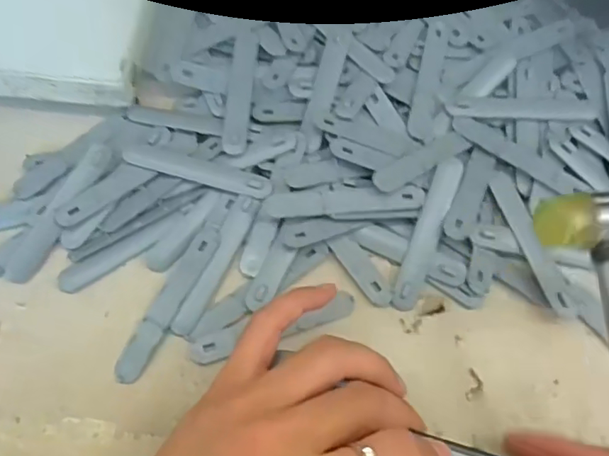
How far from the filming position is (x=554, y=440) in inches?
10.79

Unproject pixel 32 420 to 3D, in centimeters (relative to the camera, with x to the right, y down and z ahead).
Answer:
(-14.3, 10.1, 28.3)

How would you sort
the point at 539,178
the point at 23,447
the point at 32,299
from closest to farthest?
the point at 23,447, the point at 32,299, the point at 539,178

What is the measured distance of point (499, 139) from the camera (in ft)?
1.157

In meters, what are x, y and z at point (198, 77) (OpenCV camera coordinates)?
(-0.070, -0.098, 0.355)

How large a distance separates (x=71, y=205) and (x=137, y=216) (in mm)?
39

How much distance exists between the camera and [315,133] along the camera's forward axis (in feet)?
1.140

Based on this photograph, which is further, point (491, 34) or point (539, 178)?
point (491, 34)

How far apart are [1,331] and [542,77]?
369mm

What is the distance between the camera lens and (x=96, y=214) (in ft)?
1.073

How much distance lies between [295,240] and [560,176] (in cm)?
16.8

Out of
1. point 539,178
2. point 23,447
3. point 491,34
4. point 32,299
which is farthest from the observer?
point 491,34

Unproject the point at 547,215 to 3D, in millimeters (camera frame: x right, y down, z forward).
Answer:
(104, -5, 238)

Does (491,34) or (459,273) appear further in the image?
(491,34)

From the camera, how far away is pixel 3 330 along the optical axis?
0.984 ft

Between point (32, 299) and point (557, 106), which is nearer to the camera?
point (32, 299)

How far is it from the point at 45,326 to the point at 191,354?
8.5 cm

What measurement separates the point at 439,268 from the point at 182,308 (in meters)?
0.150

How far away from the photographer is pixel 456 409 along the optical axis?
298 millimetres

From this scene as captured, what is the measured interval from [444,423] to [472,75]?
0.223 meters

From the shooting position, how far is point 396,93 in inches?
14.31

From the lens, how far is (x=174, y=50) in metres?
0.366

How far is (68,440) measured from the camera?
0.919ft
